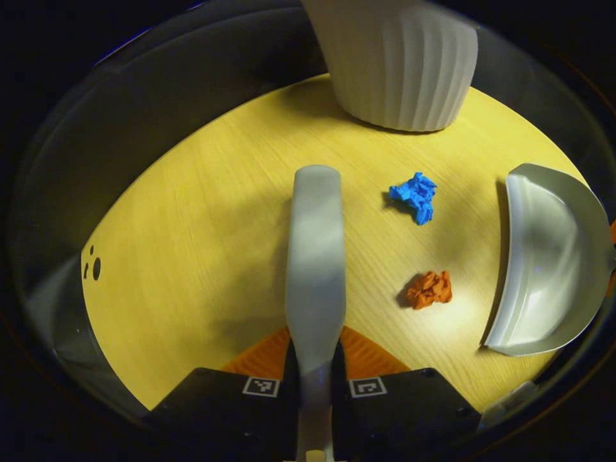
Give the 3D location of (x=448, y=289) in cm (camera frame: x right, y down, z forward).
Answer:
(11.2, 5.3, 13.0)

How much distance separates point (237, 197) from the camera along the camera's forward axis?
0.651 ft

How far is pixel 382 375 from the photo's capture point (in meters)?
0.071

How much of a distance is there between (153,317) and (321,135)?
0.314 metres

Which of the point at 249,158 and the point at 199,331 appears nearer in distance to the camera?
the point at 199,331

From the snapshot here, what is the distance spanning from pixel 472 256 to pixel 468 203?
6.2cm

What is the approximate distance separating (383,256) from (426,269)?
4.0 cm

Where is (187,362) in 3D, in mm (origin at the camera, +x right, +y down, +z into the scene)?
(-127, 154, 143)

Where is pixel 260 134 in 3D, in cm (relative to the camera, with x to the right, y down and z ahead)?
(-6.2, -14.3, 23.5)

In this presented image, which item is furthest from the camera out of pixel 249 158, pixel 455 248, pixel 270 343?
pixel 249 158

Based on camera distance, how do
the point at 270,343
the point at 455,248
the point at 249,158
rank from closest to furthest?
1. the point at 270,343
2. the point at 455,248
3. the point at 249,158

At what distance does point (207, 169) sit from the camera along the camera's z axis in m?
0.223

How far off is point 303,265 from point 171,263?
0.552 feet

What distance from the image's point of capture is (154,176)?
245 millimetres

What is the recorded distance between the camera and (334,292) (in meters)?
0.106

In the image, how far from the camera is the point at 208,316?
6.34 inches

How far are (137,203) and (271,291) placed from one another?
26.5 centimetres

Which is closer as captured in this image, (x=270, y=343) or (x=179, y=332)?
(x=270, y=343)

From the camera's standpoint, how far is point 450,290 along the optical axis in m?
0.130

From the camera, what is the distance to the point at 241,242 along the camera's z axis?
0.594ft

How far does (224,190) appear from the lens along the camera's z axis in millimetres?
205

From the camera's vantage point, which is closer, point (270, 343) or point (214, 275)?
point (270, 343)

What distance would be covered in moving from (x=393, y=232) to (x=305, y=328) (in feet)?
0.377
